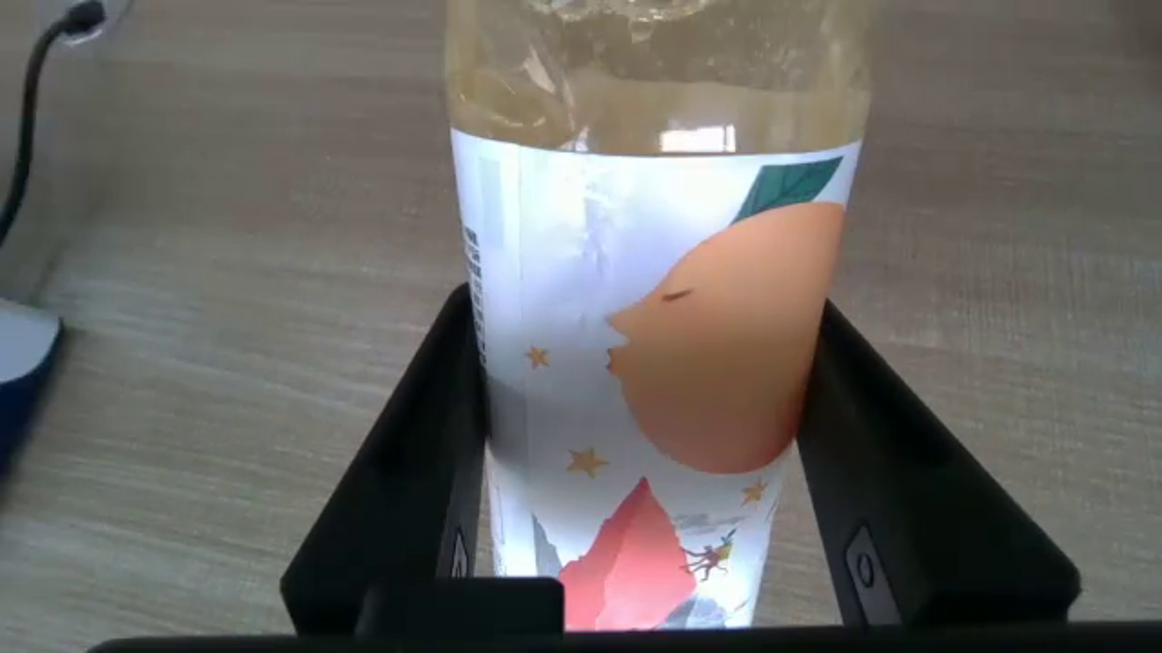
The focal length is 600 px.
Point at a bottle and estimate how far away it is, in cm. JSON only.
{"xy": [659, 116], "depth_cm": 7.0}
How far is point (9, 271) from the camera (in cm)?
28.3
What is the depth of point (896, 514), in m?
0.07
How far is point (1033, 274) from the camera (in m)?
0.24
